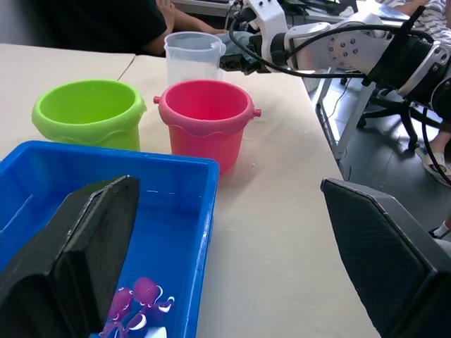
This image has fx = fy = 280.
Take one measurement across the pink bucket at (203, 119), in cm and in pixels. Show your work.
Real size ~ 12.0 cm
Edge pixels: (154, 99), (242, 135)
Size in pixels = sqrt((242 - 154)**2 + (135 - 99)**2) = 95 px
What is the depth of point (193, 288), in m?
0.184
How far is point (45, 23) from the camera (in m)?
0.861
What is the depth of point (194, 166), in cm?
27.6
